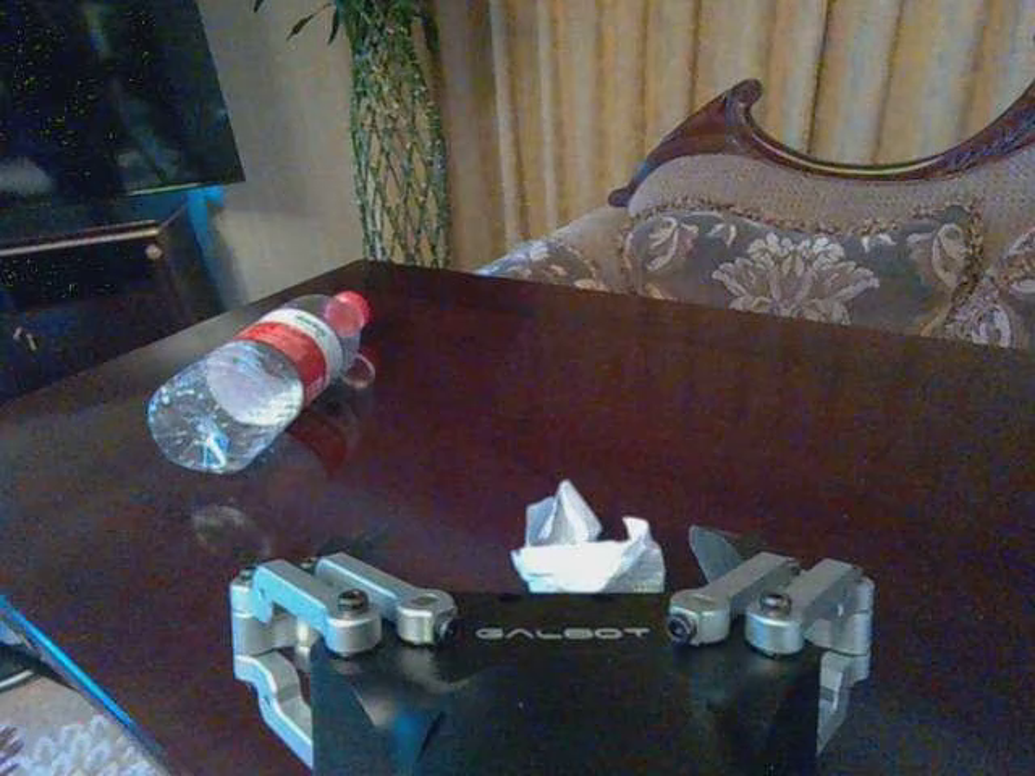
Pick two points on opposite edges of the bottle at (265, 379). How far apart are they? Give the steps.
True size: about 5.9 cm
Edge pixels: (236, 335), (293, 421)
Size in pixels = sqrt((293 - 236)^2 + (421 - 335)^2) = 103 px
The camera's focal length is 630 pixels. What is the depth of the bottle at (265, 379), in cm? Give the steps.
Depth = focal length * true size / size in pixels = 630 * 5.9 / 103 = 36.1 cm
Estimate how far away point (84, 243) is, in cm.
192.4
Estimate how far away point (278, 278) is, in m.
2.62
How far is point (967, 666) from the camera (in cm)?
22.2
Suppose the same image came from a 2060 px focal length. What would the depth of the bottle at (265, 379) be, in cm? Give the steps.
Depth = focal length * true size / size in pixels = 2060 * 5.9 / 103 = 118.0 cm
